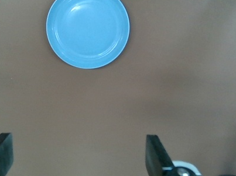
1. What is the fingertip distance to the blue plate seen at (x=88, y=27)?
417 mm
